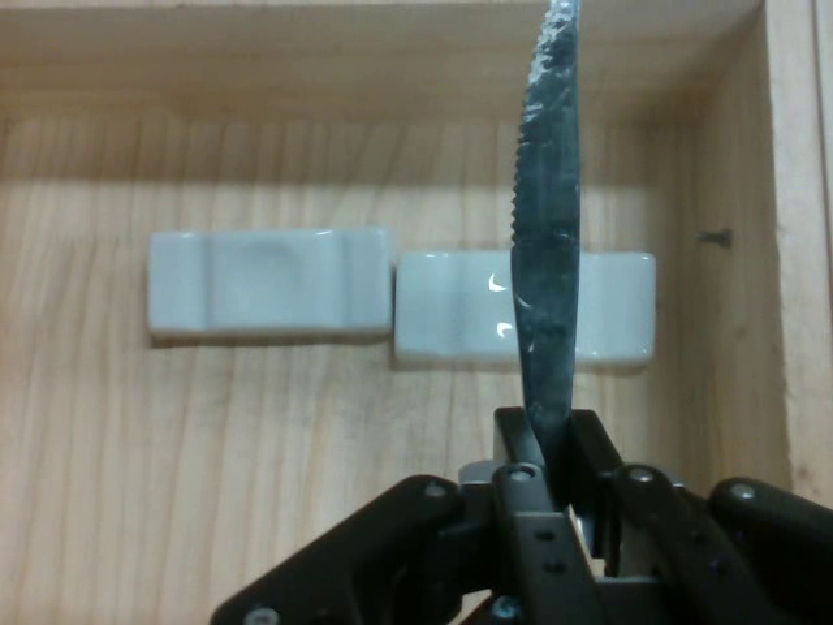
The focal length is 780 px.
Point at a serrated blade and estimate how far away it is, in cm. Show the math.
Location: (548, 185)
Endpoints: (515, 233), (578, 235)
Span in the image = √((578 − 515)² + (235 − 233)²) = 63 px
Actual span ≈ 1.3 cm
Distance from the camera = focal length × actual span ÷ span in the image = 780 × 1.3 ÷ 63 = 16.1 cm
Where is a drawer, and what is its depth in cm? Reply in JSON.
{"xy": [169, 468], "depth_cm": 34.2}
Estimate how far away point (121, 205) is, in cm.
37.2
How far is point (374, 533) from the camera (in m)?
0.119
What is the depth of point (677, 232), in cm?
34.6
